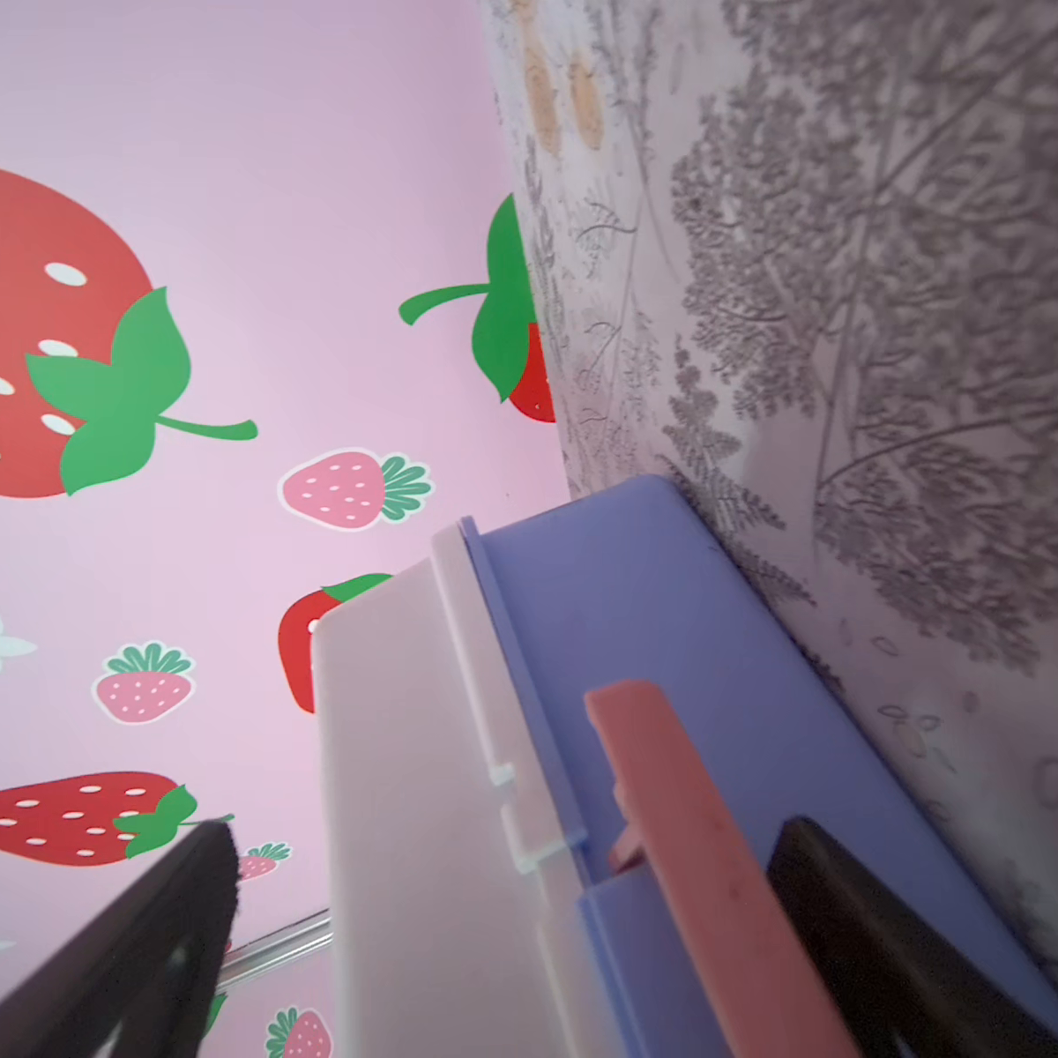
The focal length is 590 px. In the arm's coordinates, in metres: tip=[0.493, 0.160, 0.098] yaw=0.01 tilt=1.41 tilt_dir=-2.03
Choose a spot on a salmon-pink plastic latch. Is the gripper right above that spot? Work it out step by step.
Salmon-pink plastic latch: pixel (778, 1019)
Going straight down, the gripper lands at: (967, 669)
Offset right in the picture ≈ 0.011 m (as if seen from straight overhead; perspective puts the point's pixel left of the landing spot)
Offset up in the picture ≈ 0.031 m (as if seen from straight overhead; perspective puts the point's pixel below the landing spot)
Picture right, in the arm's axes = (cos(yaw), sin(yaw)) = (cos(0.01), sin(0.01)) = (1.000, 0.010)
Picture up, in the arm's axes = (-sin(yaw), cos(yaw)) = (-0.010, 1.000)
Move = offset right × picture right + offset up × picture up = 0.011 × (1.000, 0.010) + 0.031 × (-0.010, 1.000) = (0.011, 0.031) m
Goal = tip + move = (0.493, 0.160) + (0.011, 0.031) = (0.504, 0.191) m
Length of the move = √(0.011² + 0.031²) = 0.033 m
Lined up (within 0.02 m)? 0.033 ≥ 0.02, so no
